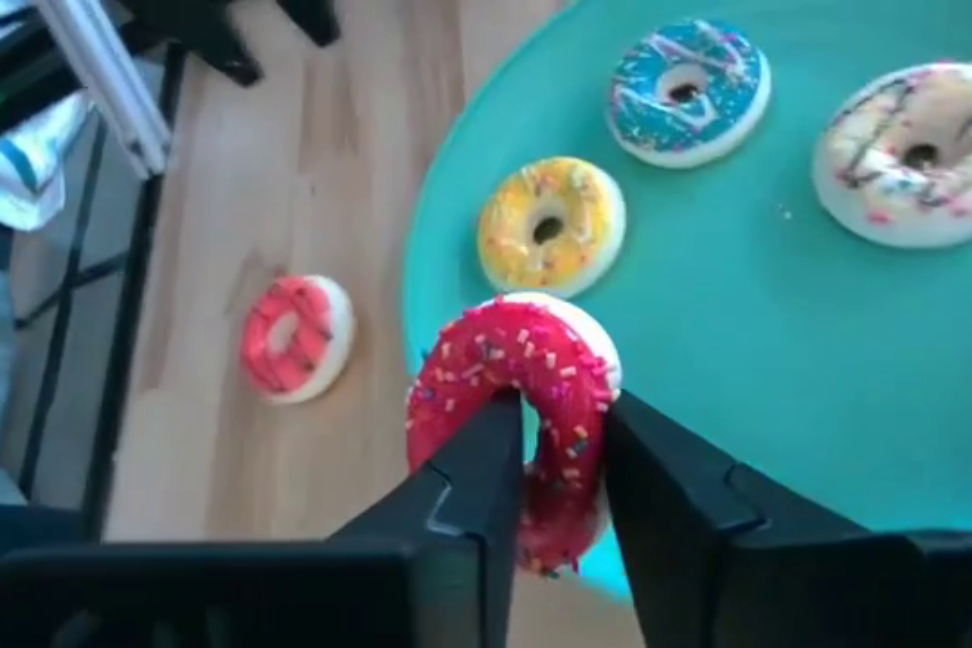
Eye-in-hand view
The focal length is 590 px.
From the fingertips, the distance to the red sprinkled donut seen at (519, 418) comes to 21 mm.
